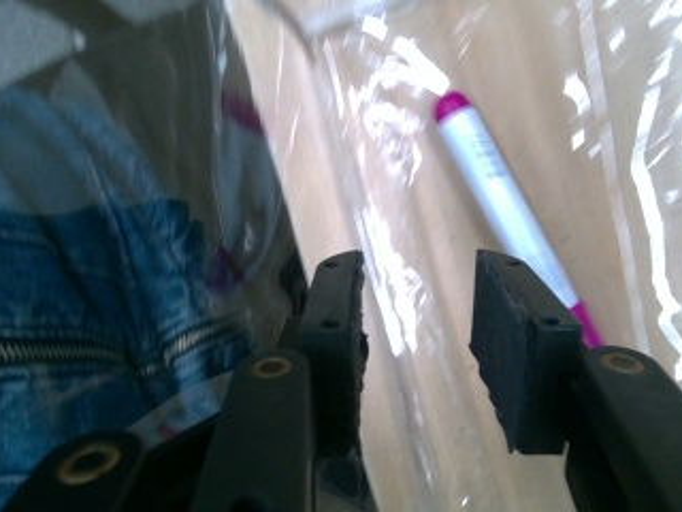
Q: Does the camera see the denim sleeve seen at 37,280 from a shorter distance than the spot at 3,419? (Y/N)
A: N
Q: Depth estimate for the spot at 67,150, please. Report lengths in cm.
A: The depth is 27.7 centimetres.
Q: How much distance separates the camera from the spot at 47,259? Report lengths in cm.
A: That's 22.3 centimetres.
